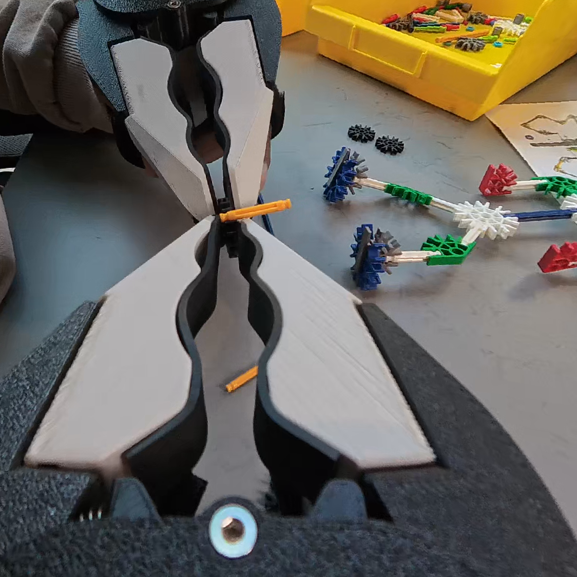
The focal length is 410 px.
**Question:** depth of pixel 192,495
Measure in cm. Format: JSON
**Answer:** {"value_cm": 17.4}

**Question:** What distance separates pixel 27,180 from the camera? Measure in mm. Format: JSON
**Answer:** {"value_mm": 280}

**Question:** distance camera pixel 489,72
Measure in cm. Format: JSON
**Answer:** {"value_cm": 34.3}

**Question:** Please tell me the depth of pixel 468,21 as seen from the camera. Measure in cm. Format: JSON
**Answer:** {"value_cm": 53.6}

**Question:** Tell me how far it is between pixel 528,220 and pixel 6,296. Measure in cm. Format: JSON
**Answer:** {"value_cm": 33.1}

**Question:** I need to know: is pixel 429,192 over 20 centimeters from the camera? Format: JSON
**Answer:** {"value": true}

